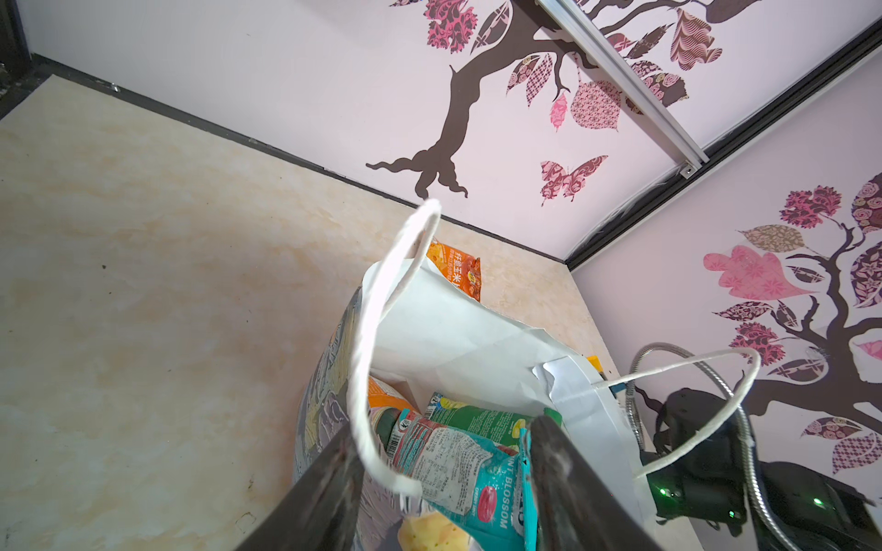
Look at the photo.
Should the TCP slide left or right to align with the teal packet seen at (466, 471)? right
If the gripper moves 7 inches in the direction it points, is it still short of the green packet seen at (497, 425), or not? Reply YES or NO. NO
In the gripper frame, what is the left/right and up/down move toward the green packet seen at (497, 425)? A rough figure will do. 2 inches right, 6 inches down
